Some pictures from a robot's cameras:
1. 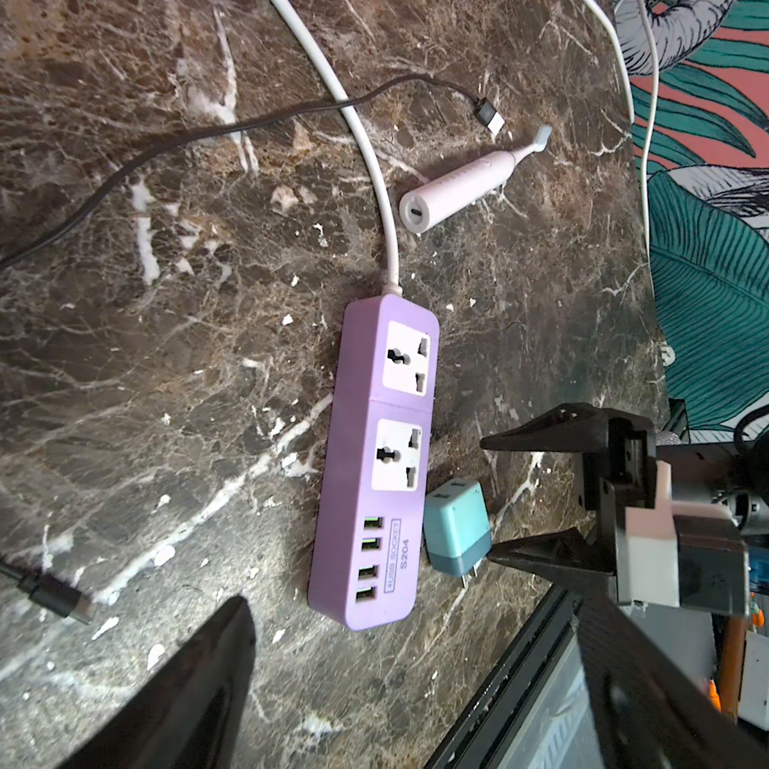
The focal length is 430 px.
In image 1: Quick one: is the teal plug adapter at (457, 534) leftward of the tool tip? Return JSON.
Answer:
{"result": false}
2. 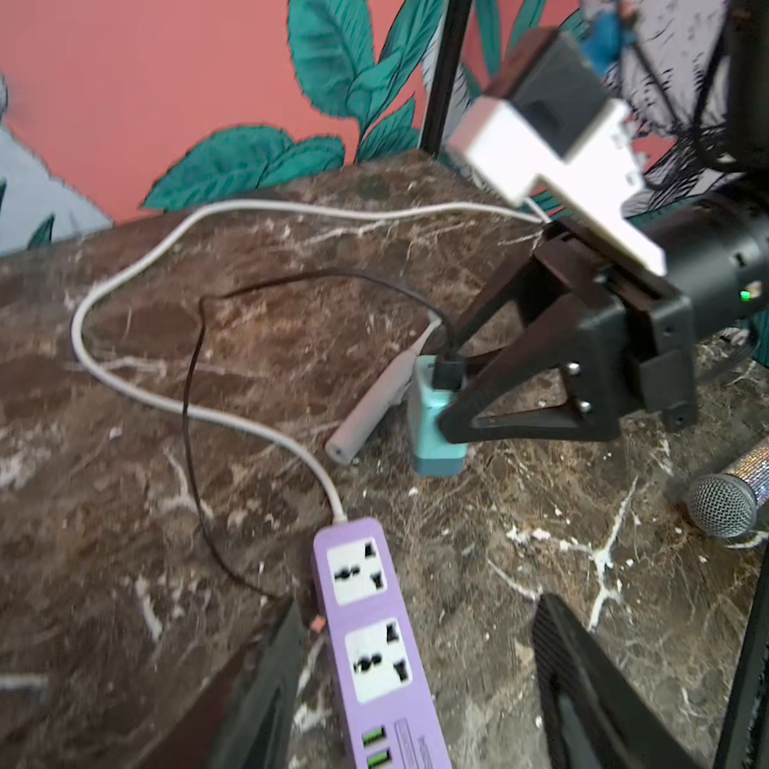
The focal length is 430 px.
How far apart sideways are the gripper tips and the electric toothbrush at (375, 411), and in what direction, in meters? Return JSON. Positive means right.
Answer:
{"right_m": -0.035}
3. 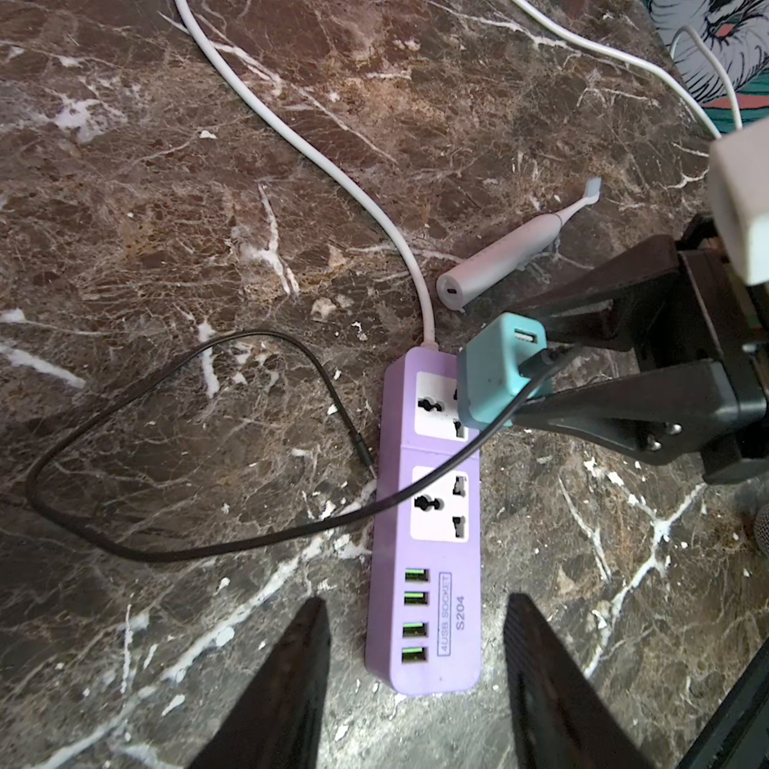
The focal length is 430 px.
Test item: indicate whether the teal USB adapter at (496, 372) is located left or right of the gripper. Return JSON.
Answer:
{"result": "right"}
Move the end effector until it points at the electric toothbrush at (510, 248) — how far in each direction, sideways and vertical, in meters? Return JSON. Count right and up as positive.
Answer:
{"right_m": 0.070, "up_m": 0.021}
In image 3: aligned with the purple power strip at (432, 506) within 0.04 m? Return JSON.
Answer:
{"result": false}
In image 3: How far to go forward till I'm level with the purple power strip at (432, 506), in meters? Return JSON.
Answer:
{"result_m": 0.106}
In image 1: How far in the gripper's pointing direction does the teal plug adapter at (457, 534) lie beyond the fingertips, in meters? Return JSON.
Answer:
{"result_m": 0.128}
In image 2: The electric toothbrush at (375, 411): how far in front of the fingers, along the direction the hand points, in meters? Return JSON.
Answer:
{"result_m": 0.265}
